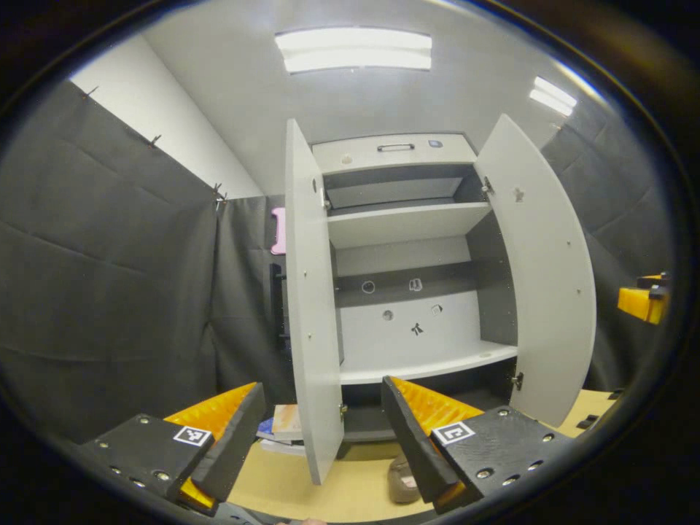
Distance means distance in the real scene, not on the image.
The spot at pixel (x=396, y=333) and the spot at pixel (x=429, y=329) sit about 11.3 cm from each other.
In the comparison between the spot at pixel (x=413, y=158) and the spot at pixel (x=396, y=333), the closer to the camera is the spot at pixel (x=413, y=158).
The spot at pixel (x=427, y=261) lies at roughly 77.7 cm from the camera.
